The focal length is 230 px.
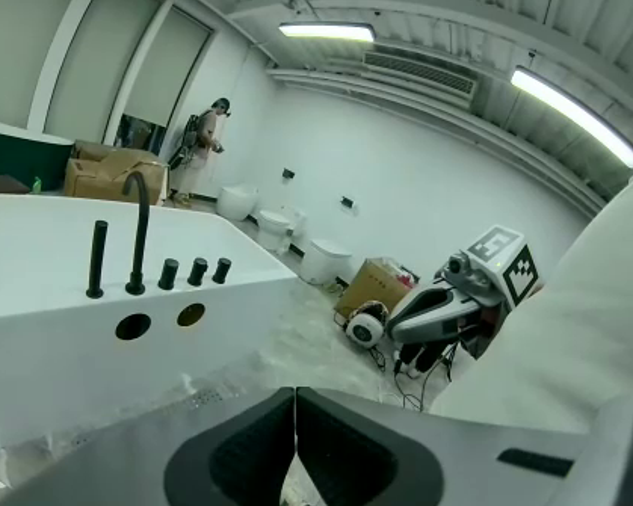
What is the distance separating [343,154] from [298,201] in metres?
0.979

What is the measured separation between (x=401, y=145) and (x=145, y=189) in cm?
318.1

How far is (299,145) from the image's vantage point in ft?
11.714

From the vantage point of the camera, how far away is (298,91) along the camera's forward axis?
3.605 metres

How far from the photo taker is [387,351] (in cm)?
214.5

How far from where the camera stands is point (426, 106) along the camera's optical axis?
7.994 feet

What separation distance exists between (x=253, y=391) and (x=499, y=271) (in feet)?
3.796

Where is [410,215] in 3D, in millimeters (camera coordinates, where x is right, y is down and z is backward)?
(1203, -497, -2874)

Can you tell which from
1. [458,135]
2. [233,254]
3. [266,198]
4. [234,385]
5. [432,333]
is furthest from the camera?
[266,198]

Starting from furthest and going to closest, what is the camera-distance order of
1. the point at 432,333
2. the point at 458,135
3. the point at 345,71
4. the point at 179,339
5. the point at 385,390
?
the point at 345,71 > the point at 458,135 > the point at 385,390 > the point at 179,339 > the point at 432,333

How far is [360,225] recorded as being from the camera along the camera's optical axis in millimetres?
3161

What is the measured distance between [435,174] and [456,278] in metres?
3.000

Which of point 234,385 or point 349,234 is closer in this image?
point 234,385

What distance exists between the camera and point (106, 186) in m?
1.328

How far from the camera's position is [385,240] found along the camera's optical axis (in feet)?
9.856

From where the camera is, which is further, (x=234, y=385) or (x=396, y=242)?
(x=396, y=242)

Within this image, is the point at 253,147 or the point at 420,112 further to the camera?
the point at 253,147

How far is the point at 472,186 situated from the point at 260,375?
3.038 m

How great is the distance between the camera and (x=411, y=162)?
2.861 meters

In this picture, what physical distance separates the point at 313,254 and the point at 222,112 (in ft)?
8.822

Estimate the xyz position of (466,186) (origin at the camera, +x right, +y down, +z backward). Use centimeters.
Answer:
(184.0, -84.6, -257.6)

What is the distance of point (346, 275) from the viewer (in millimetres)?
3214

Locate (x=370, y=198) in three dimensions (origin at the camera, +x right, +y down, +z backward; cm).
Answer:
(74.1, -74.5, -309.5)
